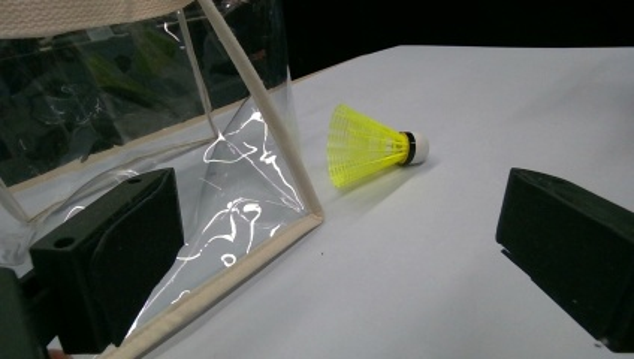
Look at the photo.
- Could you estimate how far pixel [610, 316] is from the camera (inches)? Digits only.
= 2.1
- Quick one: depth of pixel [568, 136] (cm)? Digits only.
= 27.9
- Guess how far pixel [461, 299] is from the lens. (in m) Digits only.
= 0.159
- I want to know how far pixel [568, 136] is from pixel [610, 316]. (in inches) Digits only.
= 11.4
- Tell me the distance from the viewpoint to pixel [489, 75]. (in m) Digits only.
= 0.449
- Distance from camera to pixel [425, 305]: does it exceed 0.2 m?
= No
